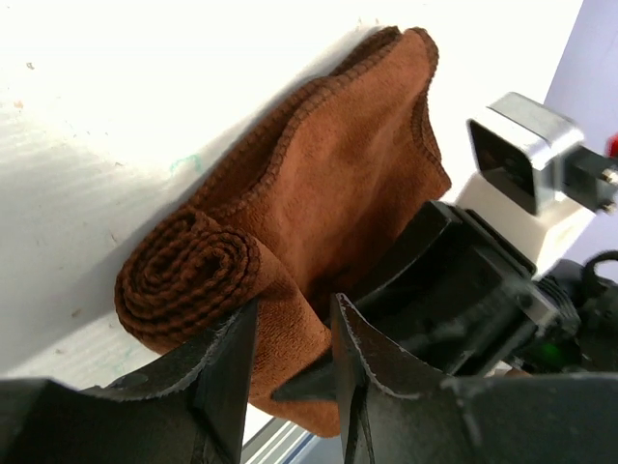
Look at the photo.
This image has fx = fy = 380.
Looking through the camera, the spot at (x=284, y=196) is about 15.4 centimetres away.
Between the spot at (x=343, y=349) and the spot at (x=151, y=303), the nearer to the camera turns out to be the spot at (x=343, y=349).
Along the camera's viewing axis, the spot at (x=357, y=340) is 9.5 centimetres out.
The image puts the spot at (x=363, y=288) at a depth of 19.5 centimetres.
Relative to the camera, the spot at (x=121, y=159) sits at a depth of 11.9 centimetres.
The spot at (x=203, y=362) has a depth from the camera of 8.2 centimetres.
